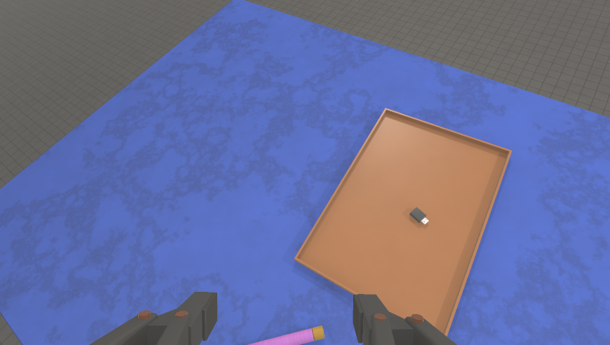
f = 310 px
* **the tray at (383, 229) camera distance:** 44.0 cm.
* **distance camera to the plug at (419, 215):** 43.7 cm.
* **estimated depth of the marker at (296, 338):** 37.4 cm.
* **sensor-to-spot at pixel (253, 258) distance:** 44.5 cm.
